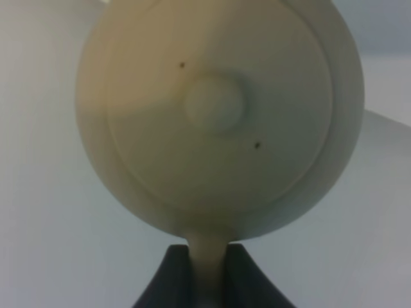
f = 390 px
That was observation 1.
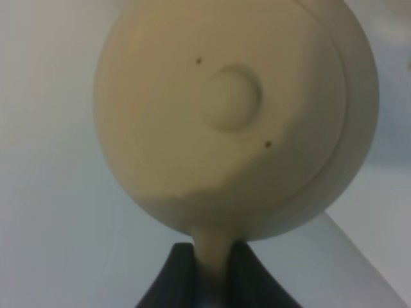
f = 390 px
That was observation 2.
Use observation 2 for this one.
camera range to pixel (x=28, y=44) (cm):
21.9
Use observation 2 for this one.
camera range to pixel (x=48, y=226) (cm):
26.8
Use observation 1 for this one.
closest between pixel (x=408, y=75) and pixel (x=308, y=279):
pixel (x=408, y=75)
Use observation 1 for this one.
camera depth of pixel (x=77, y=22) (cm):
27.2
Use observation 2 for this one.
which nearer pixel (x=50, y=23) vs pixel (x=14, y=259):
pixel (x=50, y=23)
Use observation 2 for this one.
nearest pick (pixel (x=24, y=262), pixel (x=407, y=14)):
pixel (x=407, y=14)
